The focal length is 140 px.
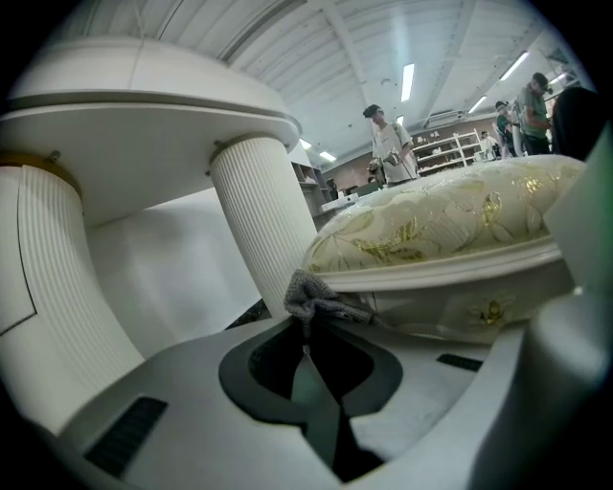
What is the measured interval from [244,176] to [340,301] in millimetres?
395

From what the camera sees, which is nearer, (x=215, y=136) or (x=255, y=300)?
(x=215, y=136)

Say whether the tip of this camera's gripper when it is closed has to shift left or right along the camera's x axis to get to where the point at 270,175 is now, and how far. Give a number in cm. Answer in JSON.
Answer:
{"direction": "left", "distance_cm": 10.8}

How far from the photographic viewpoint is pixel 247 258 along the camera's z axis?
1.423ft

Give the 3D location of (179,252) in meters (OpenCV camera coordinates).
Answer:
(-0.543, 0.030, 0.506)

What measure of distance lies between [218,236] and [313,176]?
4.226 ft

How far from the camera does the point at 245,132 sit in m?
0.326

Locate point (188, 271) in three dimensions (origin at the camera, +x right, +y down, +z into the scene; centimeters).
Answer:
(-51.1, 11.4, 52.2)

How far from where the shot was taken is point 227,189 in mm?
370

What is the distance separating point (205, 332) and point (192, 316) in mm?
98

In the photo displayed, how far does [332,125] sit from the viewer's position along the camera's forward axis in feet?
9.511

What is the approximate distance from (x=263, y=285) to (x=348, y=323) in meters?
0.397

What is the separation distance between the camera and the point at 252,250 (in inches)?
16.07

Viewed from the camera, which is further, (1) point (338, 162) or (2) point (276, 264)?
(1) point (338, 162)

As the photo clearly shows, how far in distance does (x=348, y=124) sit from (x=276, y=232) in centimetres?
411.4

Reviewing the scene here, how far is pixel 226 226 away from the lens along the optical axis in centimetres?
72.4

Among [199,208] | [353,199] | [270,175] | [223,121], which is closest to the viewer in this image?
[223,121]

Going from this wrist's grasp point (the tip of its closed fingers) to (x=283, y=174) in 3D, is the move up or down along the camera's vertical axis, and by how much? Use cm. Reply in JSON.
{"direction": "up", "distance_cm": 26.8}

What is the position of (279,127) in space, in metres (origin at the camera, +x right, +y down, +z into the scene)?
(-0.082, -0.358, 0.365)

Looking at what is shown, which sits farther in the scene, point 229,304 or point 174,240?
point 229,304

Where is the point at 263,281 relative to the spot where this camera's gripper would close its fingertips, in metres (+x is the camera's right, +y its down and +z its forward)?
(-0.139, 0.061, 0.324)

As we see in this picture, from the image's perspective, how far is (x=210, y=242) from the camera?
2.081 ft

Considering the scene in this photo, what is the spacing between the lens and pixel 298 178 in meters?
1.356

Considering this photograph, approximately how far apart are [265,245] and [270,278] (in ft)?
0.339

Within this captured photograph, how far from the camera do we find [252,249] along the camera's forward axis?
408 mm

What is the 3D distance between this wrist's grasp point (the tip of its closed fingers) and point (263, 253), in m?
0.320

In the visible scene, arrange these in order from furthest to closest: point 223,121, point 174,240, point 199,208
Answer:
point 199,208 → point 174,240 → point 223,121
